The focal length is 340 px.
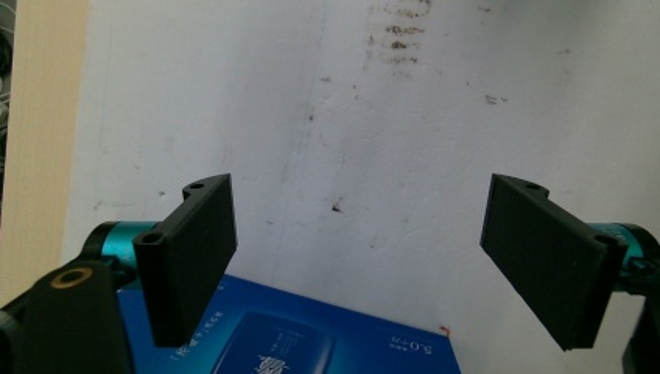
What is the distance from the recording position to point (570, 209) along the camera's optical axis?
0.255 metres

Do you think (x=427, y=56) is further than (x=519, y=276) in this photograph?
Yes

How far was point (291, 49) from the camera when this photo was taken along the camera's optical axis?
0.265m

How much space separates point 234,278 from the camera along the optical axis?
0.295 metres

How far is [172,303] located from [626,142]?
30.9 centimetres

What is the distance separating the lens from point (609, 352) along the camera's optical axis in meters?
0.265

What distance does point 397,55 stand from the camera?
0.840 ft

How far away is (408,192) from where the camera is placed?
268 mm

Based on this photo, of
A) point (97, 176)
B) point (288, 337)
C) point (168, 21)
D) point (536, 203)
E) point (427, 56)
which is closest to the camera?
point (536, 203)

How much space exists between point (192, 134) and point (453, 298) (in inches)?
10.08

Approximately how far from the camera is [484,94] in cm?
25.2

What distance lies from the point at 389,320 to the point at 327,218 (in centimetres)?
10.0

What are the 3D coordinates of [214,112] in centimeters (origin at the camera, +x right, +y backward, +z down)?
(-9.7, -28.0, -6.2)

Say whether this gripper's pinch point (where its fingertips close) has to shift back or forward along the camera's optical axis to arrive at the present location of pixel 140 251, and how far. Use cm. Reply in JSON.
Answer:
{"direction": "back", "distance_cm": 4.5}

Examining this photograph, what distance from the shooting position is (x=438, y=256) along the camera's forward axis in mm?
272

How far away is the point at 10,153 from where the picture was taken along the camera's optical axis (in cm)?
32.8

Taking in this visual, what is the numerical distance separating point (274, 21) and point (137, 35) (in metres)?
0.119

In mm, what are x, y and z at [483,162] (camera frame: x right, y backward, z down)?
(117, -258, -19)

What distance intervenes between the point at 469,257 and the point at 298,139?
0.167 metres

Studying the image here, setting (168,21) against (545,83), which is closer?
(545,83)

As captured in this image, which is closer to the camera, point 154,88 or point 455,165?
point 455,165

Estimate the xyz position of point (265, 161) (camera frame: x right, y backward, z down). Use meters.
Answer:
(-0.054, -0.280, -0.021)

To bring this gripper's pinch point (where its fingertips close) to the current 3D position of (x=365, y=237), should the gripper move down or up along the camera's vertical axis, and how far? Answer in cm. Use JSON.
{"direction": "down", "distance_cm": 3.4}

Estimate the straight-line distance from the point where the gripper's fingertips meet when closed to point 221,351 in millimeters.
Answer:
148

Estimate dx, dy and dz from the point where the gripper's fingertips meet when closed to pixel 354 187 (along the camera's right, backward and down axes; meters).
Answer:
(0.010, -0.160, -0.007)

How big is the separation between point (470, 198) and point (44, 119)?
393 millimetres

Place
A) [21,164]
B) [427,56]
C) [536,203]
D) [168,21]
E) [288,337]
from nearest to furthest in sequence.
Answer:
[536,203]
[288,337]
[427,56]
[168,21]
[21,164]
